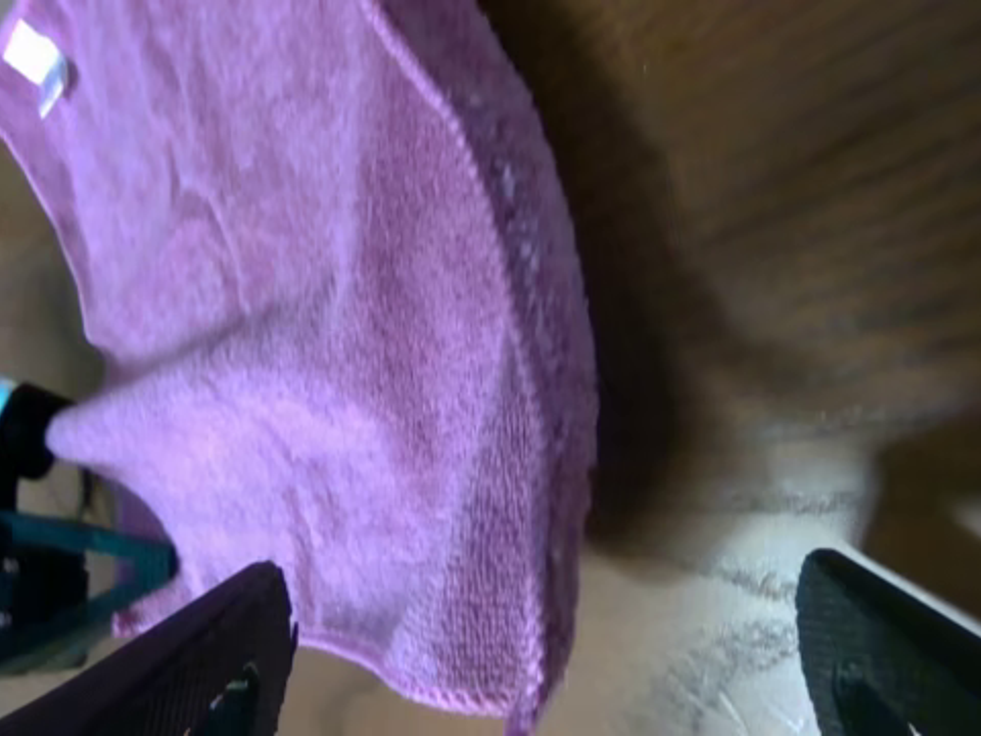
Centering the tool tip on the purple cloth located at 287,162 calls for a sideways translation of 7cm to the left.
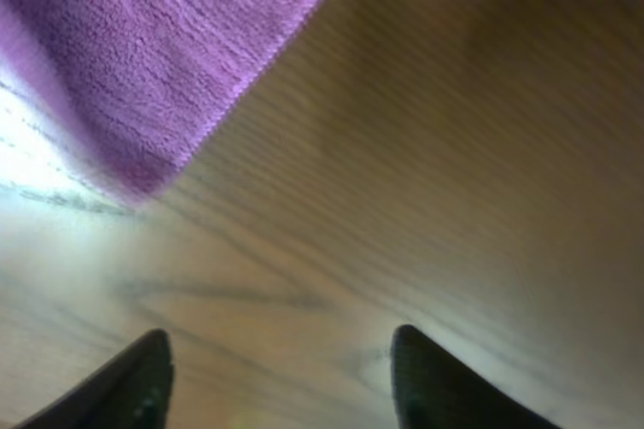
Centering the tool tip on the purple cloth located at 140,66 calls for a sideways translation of 5cm to the left.
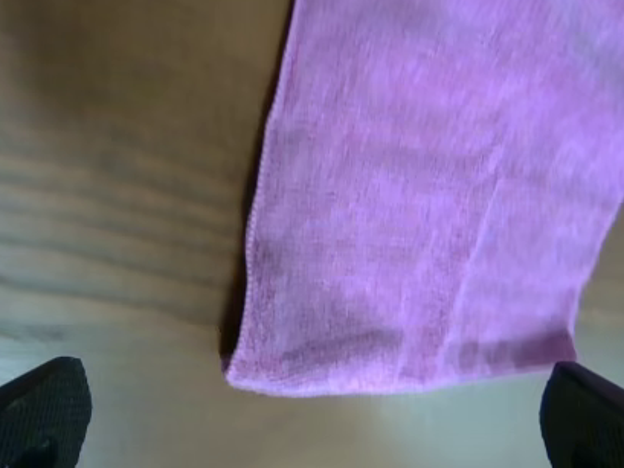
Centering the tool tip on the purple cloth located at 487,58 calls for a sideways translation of 9cm to the right.
